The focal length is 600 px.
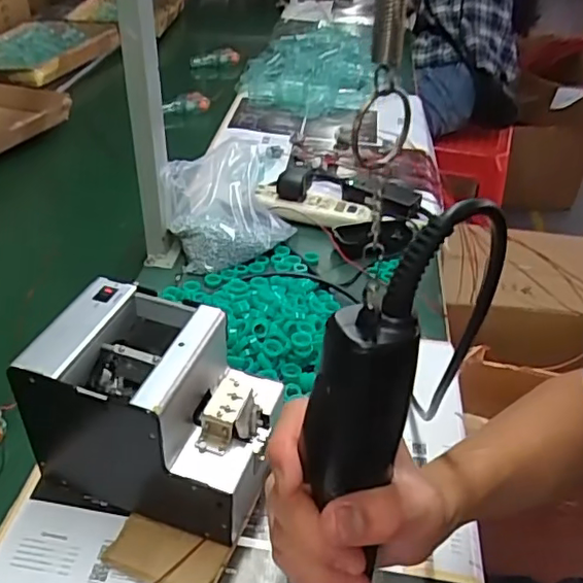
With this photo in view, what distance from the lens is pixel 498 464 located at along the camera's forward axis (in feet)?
1.272

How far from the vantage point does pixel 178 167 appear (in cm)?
80.2

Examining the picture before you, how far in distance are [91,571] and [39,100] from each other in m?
1.012

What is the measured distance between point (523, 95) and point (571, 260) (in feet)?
3.322

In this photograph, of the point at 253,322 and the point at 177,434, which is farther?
the point at 253,322

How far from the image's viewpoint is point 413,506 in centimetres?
26.3

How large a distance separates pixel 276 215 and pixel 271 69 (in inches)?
27.70

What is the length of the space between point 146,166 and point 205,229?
107 mm

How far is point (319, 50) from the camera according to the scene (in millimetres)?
1474

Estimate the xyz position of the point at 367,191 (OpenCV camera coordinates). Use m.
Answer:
(0.120, -0.159, 0.988)

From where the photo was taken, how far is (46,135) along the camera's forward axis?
1.184 m

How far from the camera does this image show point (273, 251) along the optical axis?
0.846 meters

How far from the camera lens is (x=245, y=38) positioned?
229.4 centimetres

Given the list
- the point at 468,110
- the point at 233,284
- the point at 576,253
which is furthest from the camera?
the point at 468,110

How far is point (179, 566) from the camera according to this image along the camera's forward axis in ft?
1.522

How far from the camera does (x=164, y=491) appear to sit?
1.637 ft

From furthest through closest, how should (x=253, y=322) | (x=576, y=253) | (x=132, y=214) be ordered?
(x=576, y=253), (x=132, y=214), (x=253, y=322)

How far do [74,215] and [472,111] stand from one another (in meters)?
1.161

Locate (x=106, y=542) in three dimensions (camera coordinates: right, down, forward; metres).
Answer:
(-0.154, 0.209, 0.480)

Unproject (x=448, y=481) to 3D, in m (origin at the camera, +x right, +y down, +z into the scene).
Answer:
(0.093, 0.113, 0.353)

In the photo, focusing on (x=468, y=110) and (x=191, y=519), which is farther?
(x=468, y=110)

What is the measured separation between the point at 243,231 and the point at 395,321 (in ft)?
1.990

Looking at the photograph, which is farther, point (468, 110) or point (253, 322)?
point (468, 110)
